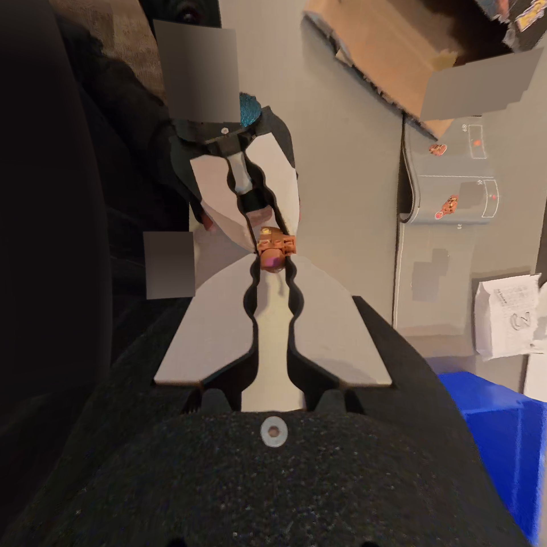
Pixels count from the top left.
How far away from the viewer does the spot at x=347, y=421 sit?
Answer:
~0.052 m.
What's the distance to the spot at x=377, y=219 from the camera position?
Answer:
~0.354 m.
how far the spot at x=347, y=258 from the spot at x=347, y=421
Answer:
~0.324 m.
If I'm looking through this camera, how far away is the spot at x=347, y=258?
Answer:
~0.356 m.
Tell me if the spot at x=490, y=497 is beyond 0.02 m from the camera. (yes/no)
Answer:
Yes.
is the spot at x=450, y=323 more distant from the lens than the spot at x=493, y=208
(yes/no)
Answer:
Yes.
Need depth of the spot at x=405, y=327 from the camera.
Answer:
~0.373 m.
